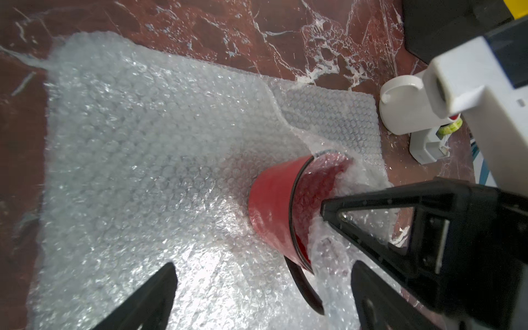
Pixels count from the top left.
1. Need to align with the bubble wrap at [167, 129]: what's my horizontal and vertical correction? Answer in a sentence.
The end effector points straight at the bubble wrap at [167, 129] after shifting 9.0 cm to the left and 3.6 cm up.
2. Work out how far the bubble wrap at [167, 129] is from the camera's viewpoint. Answer in a sentence.
The camera is separated from the bubble wrap at [167, 129] by 17.5 cm.
